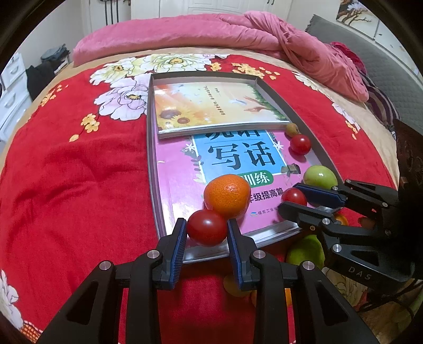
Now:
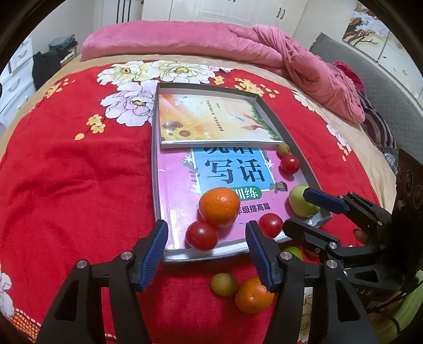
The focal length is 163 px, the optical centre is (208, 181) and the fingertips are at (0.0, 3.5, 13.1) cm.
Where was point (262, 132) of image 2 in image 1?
[267, 113]
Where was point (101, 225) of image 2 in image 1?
[102, 229]
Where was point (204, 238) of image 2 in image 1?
[210, 234]
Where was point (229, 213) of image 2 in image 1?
[239, 203]
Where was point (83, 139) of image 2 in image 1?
[78, 140]
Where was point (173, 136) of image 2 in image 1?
[171, 125]
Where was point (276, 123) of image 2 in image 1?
[281, 104]
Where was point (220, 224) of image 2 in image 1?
[230, 216]
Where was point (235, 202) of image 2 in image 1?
[245, 190]
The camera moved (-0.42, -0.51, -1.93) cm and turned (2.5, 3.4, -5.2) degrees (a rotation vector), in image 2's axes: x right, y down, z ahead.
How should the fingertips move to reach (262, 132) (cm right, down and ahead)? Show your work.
Match in image 1: (267, 113)
Lens distortion: too large to triangulate
Estimated depth ≈ 26.9 cm
Right of the camera ≈ 9.6 cm
Down from the camera ≈ -8.6 cm
From the fingertips = (right, down, depth) - fingertips = (9.6, -8.6, 26.9) - (0.0, 3.5, 13.1) = (9.6, -12.1, 13.8) cm
Between the fingers? no
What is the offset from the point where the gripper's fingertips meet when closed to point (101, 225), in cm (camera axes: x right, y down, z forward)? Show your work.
Match in image 1: (102, 229)
Lens distortion: too large to triangulate
Estimated depth ≈ 14.4 cm
Right of the camera ≈ -11.5 cm
Down from the camera ≈ 4.8 cm
From the fingertips = (right, down, depth) - fingertips = (-11.5, 4.8, 14.4) - (0.0, 3.5, 13.1) = (-11.5, 1.3, 1.3) cm
Between the fingers? no
